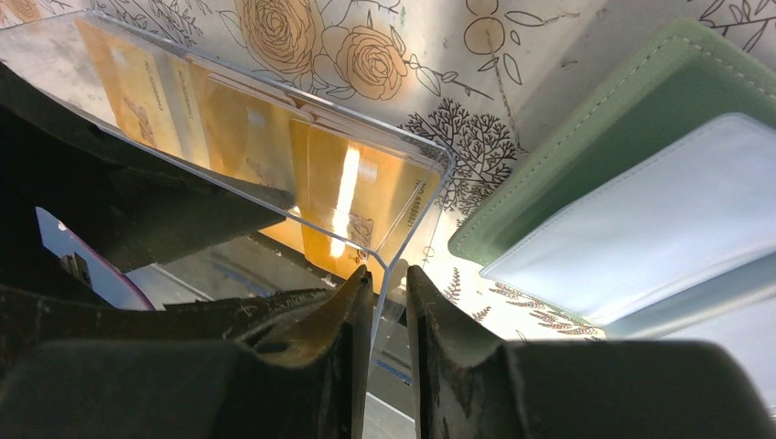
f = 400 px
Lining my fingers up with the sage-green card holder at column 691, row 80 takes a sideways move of 70 mm to the right.
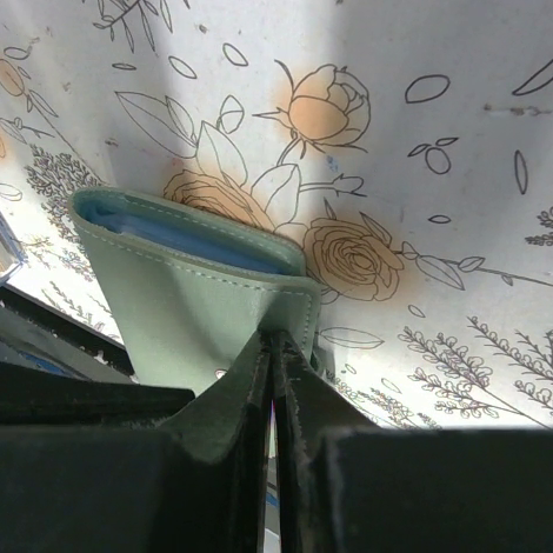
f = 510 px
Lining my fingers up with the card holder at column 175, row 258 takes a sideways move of 27 mm to the left.
